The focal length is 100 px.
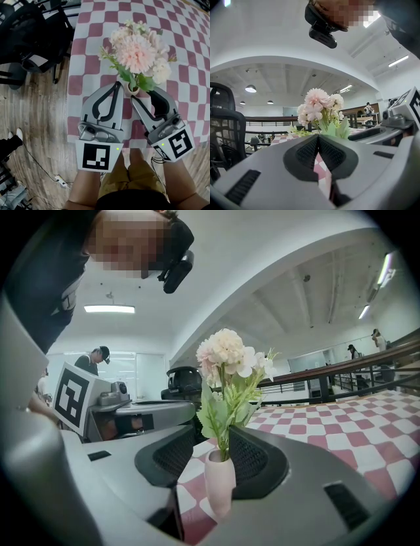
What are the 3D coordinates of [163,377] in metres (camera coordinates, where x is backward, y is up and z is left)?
(-3.045, -0.023, 1.553)

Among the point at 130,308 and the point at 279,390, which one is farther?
the point at 279,390

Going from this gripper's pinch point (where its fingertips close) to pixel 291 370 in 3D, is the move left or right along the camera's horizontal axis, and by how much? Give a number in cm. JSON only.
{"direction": "right", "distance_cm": 378.1}

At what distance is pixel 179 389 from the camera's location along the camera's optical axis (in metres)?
0.649

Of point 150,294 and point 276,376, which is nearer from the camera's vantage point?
point 276,376

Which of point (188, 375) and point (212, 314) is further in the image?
point (212, 314)

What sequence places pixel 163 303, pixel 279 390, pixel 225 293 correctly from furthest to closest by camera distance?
1. pixel 279 390
2. pixel 163 303
3. pixel 225 293

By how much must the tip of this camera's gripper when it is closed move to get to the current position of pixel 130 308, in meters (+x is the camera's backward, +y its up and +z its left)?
(-1.360, 1.484, 1.663)

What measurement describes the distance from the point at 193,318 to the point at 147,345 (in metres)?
1.933

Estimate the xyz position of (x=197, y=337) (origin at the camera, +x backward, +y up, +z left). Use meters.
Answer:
(-2.006, 0.849, 0.287)

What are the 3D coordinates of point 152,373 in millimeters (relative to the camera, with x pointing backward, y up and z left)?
(-2848, 122, 1824)

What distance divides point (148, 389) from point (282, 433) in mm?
3231

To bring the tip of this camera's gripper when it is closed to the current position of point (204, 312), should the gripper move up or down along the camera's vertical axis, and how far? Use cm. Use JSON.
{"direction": "up", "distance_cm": 117.6}

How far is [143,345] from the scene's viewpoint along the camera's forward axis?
2745mm

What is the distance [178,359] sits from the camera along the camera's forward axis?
10.309ft

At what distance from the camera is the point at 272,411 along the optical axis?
1.963ft

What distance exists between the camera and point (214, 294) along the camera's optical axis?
1.343 meters

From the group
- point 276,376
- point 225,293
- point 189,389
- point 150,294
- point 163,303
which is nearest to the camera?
point 189,389

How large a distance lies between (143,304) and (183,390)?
3157mm

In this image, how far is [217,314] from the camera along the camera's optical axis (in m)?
1.423

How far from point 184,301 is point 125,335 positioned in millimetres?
2102

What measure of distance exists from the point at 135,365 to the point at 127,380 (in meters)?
0.505

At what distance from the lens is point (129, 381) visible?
2374 millimetres

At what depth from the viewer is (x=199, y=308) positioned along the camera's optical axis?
1.713 meters

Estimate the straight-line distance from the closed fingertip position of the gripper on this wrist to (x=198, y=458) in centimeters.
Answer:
24.8

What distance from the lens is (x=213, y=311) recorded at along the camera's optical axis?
1348mm

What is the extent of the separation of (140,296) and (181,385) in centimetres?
306.9
